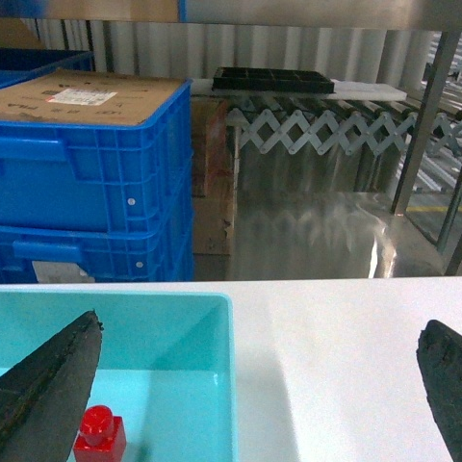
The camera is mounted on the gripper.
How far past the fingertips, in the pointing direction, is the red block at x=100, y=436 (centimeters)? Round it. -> About 10 cm, forward only.
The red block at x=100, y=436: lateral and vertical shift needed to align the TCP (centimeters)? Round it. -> 10 cm left and 20 cm down, roughly.
